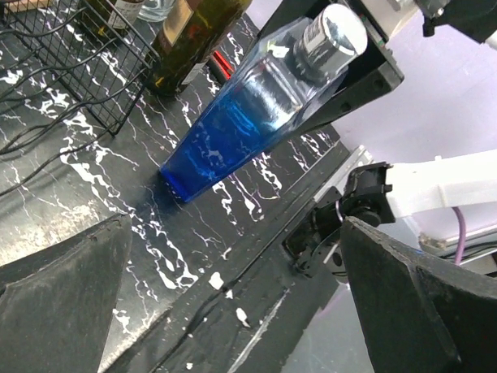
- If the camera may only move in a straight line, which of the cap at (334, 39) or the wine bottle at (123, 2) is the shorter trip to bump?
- the cap
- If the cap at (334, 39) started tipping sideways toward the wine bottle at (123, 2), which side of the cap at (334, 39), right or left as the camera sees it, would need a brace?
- left
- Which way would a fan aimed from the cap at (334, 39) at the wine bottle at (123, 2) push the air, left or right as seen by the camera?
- left
